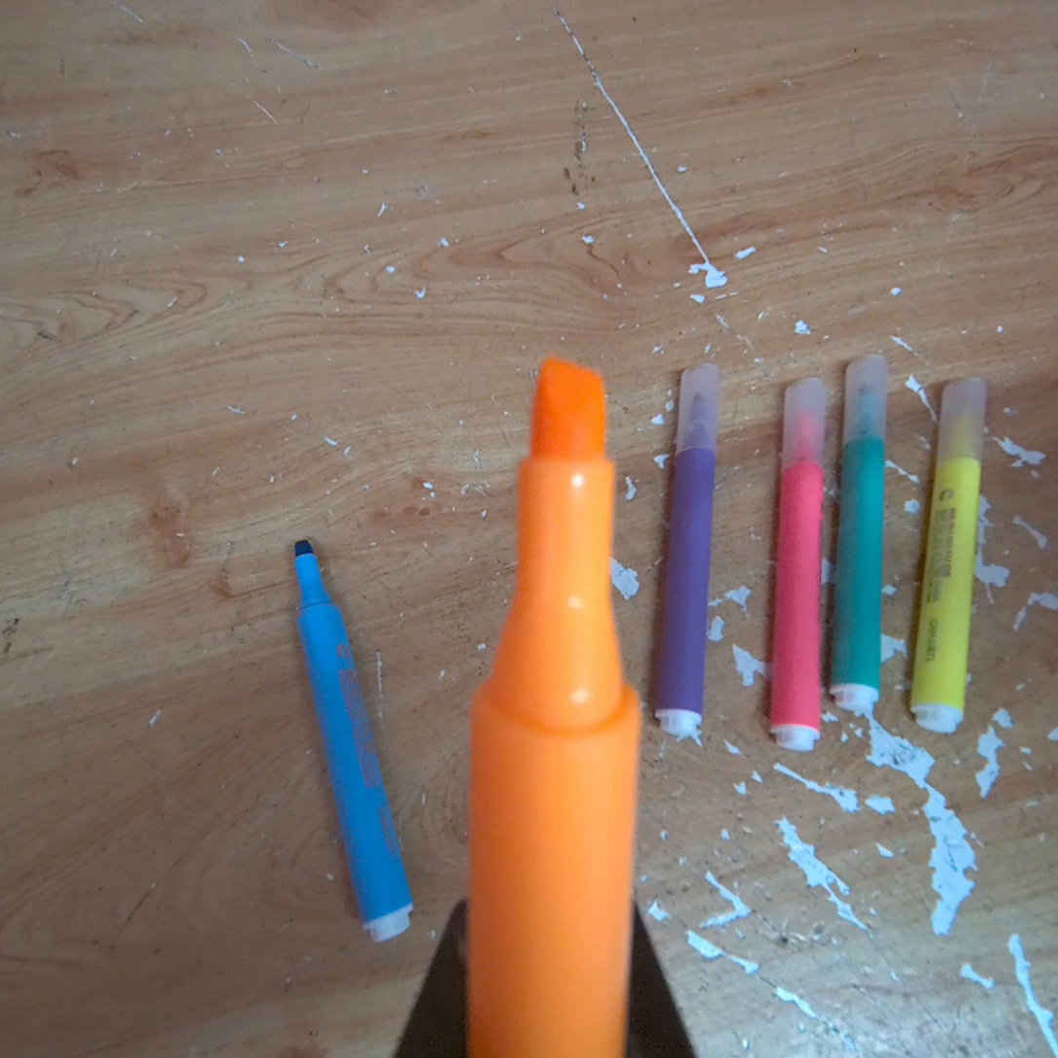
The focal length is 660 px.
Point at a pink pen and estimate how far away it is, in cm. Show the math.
Location: (802, 459)
Endpoints: (795, 750), (807, 379)
Apparent size = √((807 - 795)² + (750 - 379)²) = 371 px
Actual size ≈ 13.4 cm
Depth = focal length × actual size / apparent size = 660 × 13.4 / 371 = 23.8 cm
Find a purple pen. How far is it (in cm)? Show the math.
Location: (699, 419)
Endpoints: (676, 736), (696, 368)
Apparent size = √((696 - 676)² + (736 - 368)²) = 369 px
Actual size ≈ 13.4 cm
Depth = focal length × actual size / apparent size = 660 × 13.4 / 369 = 24.0 cm
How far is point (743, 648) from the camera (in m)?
0.236
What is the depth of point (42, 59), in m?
0.315
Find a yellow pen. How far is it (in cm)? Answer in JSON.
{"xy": [938, 694], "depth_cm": 22.2}
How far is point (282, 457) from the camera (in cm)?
25.2
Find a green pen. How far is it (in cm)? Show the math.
Location: (867, 378)
Endpoints: (853, 712), (864, 357)
Apparent size = √((864 - 853)² + (712 - 357)²) = 355 px
Actual size ≈ 13.5 cm
Depth = focal length × actual size / apparent size = 660 × 13.5 / 355 = 25.1 cm
